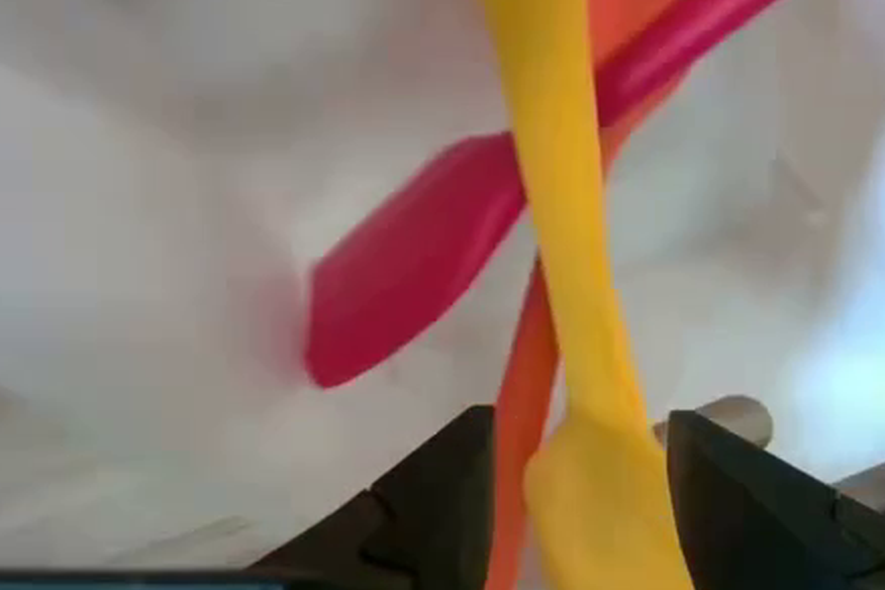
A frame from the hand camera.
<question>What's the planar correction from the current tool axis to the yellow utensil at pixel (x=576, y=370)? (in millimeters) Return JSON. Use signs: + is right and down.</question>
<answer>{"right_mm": 0, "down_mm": -9}</answer>
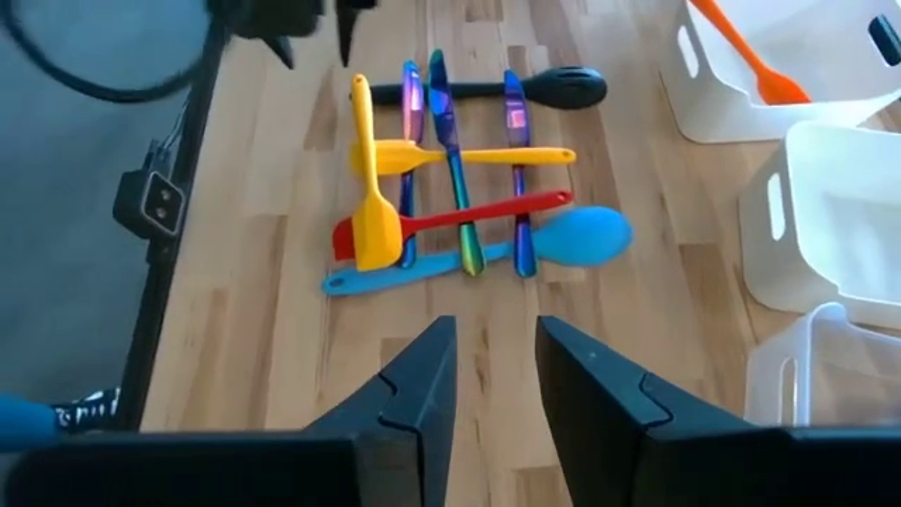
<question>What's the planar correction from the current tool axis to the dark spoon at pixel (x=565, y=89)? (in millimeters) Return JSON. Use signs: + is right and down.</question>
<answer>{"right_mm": 98, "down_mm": -49}</answer>
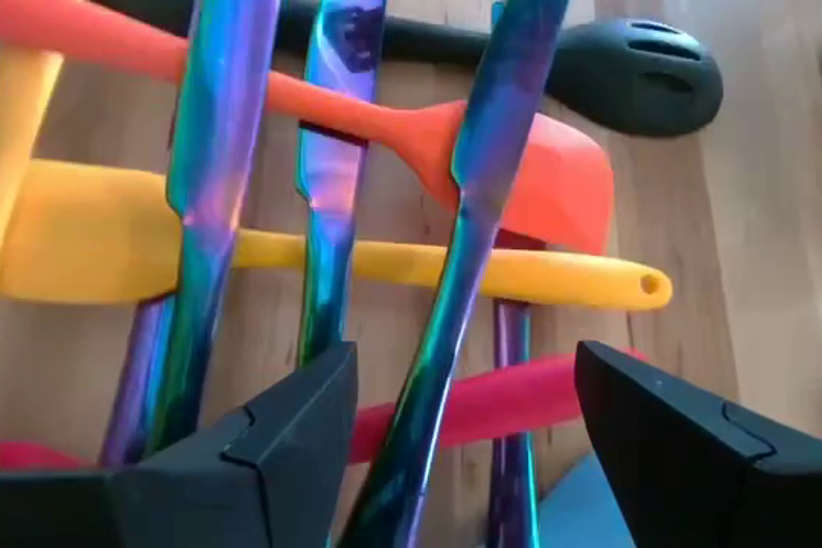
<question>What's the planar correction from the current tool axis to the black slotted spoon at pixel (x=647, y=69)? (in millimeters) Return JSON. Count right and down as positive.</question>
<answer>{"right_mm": 77, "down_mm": -63}</answer>
